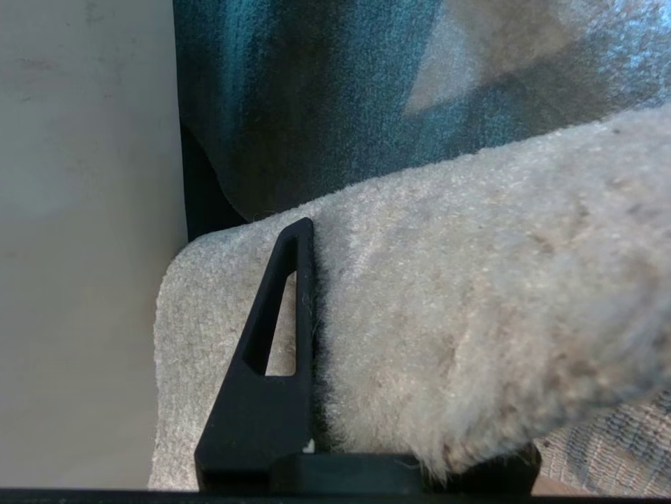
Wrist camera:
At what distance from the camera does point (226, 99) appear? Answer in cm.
Approximately 43.5 centimeters
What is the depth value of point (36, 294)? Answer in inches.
Approximately 6.6 inches
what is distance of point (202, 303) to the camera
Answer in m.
Approximately 0.168 meters
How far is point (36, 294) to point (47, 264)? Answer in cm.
Approximately 1.6 centimeters
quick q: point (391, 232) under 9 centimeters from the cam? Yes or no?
No
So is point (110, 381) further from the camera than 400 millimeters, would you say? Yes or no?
No
